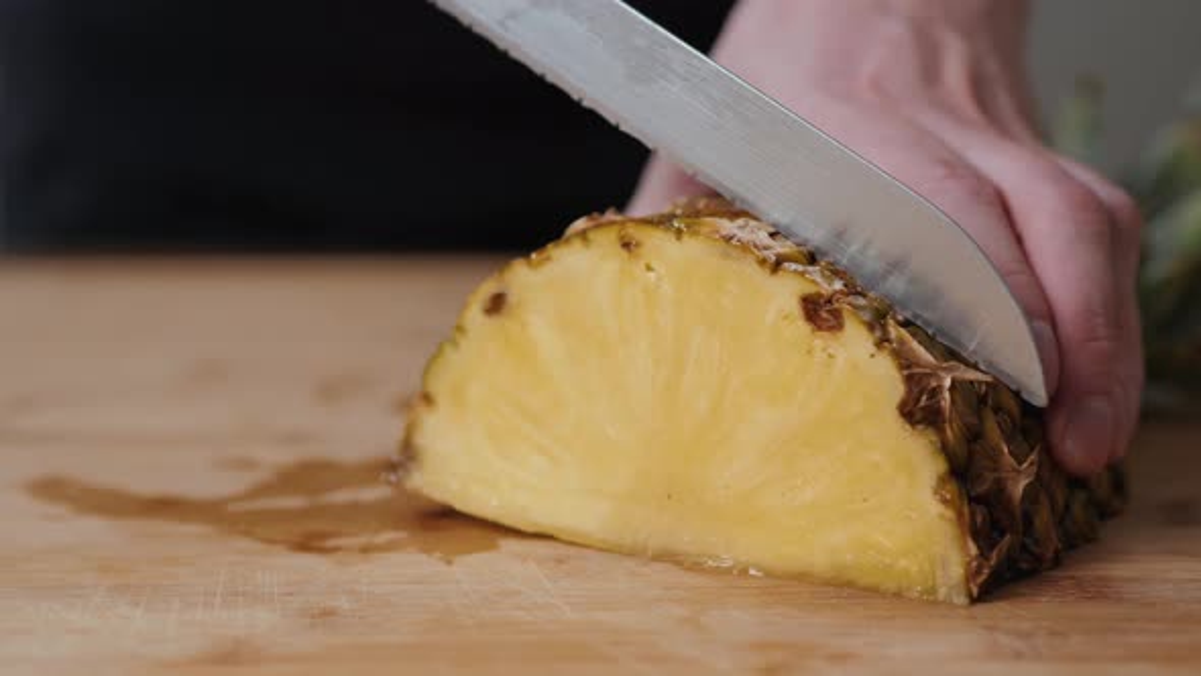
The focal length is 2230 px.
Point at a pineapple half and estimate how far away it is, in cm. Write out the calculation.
Pixel: (735, 414)
Opposite edges: (442, 347), (1114, 505)
Size in the image = sqrt((1114 - 442)^2 + (505 - 347)^2) = 690 px
Physical size ≈ 13.5 cm
Depth = focal length * physical size / size in the image = 2230 * 13.5 / 690 = 43.6 cm
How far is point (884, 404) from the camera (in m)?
0.415
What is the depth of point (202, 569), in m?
0.440
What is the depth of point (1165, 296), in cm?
58.7
